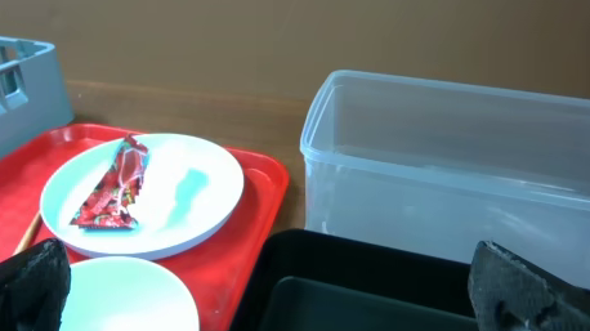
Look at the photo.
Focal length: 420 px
Give the along-axis distance from the fingertip plane to the chopstick at (x=36, y=222). No need to be exact. -> 9in.
How far forward along the tool axis does the plate at (x=188, y=197) sit relative to the gripper's fingertips? No need to be exact. -> 10in.
Would lining up on the chopstick at (x=36, y=222) mean heading right? Answer yes or no. -> No.
Is the plate at (x=188, y=197) found on the right side of the jaws from the camera's view? Answer yes or no. -> No.
